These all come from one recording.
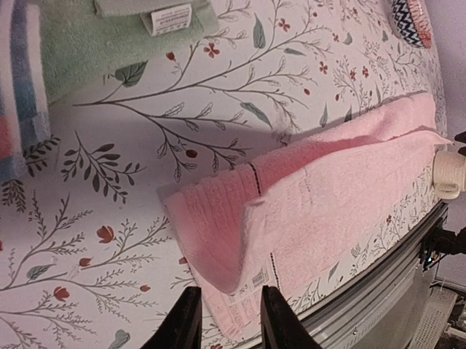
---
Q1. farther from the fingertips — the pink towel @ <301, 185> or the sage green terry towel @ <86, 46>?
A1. sage green terry towel

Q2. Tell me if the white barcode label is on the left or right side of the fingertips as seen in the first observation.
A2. left

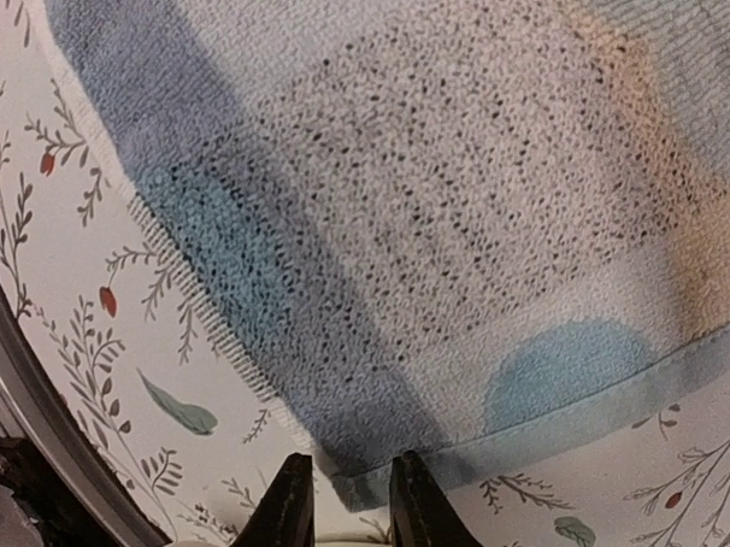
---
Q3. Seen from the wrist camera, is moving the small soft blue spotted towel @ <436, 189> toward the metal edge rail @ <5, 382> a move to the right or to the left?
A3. left

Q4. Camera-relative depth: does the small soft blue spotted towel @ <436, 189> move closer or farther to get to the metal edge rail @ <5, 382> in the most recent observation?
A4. farther

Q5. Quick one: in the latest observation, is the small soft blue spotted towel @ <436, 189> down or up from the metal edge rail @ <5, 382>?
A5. up

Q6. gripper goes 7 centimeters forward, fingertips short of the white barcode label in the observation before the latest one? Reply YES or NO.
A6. YES

